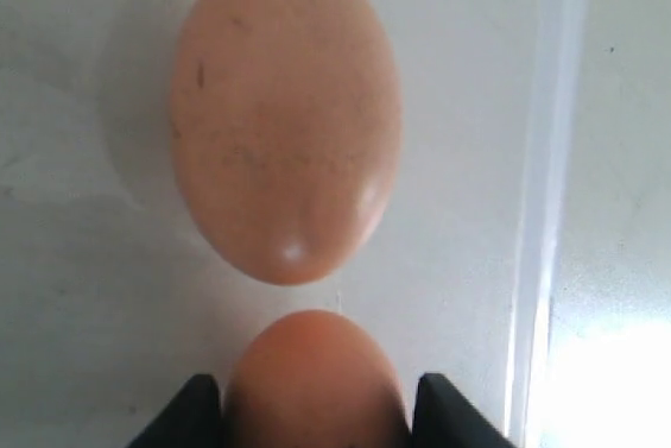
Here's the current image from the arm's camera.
the brown egg @ [312, 446] left-right offset: 1 mm left
